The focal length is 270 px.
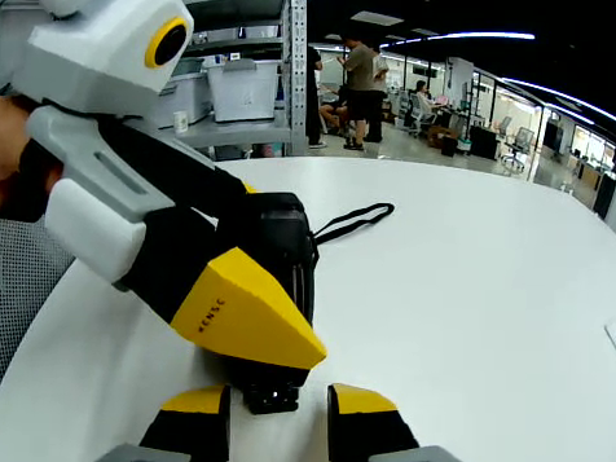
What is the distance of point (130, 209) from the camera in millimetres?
61

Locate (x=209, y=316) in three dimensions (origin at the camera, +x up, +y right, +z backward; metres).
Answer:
(-0.023, -0.027, -0.069)

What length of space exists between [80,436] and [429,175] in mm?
548

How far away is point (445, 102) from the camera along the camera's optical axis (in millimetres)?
4322

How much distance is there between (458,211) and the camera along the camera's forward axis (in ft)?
1.086

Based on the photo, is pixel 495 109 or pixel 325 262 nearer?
pixel 325 262

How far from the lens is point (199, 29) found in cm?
104.1

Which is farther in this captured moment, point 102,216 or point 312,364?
point 312,364

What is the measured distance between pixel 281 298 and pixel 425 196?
341 mm

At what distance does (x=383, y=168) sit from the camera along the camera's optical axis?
1.475ft

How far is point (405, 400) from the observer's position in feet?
0.402

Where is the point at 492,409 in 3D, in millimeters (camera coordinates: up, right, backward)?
(-101, 116, -110)

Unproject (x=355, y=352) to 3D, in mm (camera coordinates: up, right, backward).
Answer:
(-72, 30, -151)

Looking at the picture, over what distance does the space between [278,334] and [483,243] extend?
0.930 ft

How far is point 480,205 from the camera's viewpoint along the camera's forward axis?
1.188 feet

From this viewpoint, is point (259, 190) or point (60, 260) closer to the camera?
point (60, 260)

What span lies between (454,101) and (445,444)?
19.661ft

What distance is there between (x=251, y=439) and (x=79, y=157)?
13.8 centimetres

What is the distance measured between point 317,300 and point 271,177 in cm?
24.7

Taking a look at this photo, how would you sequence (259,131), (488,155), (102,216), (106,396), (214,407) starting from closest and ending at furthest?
(102,216) → (214,407) → (106,396) → (259,131) → (488,155)

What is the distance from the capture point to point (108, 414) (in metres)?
0.095

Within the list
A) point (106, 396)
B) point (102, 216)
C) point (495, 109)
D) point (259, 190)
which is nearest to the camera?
point (102, 216)

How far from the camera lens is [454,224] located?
0.977ft
